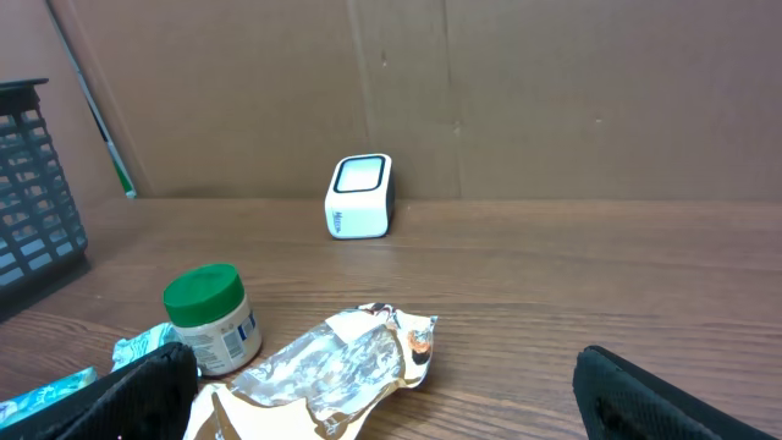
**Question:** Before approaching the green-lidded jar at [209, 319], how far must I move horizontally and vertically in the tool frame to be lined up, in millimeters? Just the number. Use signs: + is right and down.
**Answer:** [-150, 143]

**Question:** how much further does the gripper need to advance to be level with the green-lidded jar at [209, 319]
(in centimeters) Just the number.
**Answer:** 19.3

